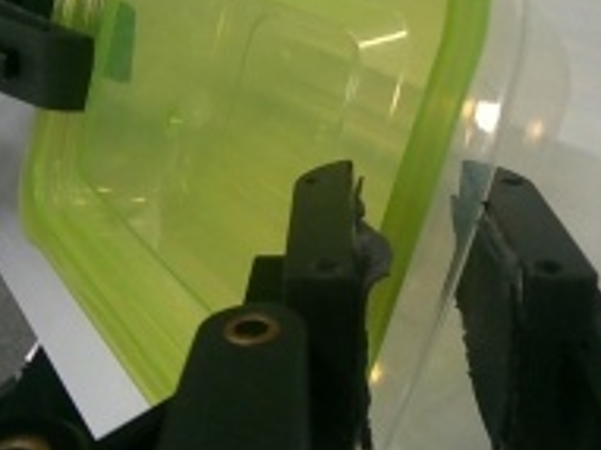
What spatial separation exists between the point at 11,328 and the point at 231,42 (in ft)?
4.86

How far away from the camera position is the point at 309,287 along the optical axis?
0.08 m

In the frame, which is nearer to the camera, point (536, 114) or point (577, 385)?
point (577, 385)

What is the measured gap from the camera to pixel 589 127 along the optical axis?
0.16 meters

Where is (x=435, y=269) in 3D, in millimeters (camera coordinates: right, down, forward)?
(19, 6, 96)

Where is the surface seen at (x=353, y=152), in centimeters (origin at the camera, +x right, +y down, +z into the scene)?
(1.3, -1.8, 16.8)

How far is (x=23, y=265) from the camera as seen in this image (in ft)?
0.92

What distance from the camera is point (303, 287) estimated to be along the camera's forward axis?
76 millimetres

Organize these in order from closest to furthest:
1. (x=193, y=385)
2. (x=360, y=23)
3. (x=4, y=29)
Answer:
(x=193, y=385)
(x=360, y=23)
(x=4, y=29)

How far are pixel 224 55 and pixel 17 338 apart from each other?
1448 mm

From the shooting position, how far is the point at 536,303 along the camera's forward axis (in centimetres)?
7.3

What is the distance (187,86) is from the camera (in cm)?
20.0

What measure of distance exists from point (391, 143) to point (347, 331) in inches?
3.58

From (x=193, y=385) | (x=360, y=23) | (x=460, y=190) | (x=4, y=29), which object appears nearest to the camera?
(x=193, y=385)

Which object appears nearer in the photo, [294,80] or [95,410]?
[294,80]

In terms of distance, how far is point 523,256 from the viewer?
76 mm

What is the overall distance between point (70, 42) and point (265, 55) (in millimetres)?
55

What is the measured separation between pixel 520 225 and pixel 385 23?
8.8 centimetres

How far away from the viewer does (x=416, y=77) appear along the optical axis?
0.15 metres

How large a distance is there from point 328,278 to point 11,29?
0.15m

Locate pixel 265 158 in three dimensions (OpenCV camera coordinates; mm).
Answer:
(-9, -18, 188)

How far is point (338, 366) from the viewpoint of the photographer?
0.08 m

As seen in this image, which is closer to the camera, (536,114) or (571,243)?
(571,243)
